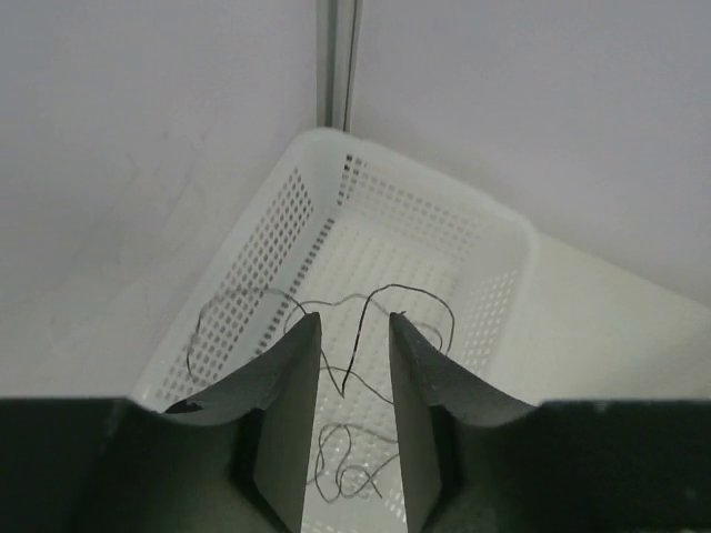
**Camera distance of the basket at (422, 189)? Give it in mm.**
approx. 454 millimeters

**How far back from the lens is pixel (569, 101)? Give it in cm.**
approx. 36.8 centimeters

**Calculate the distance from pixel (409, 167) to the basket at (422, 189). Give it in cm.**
approx. 2.7 centimeters

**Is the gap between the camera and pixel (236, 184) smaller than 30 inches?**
yes

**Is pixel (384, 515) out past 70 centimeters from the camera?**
no

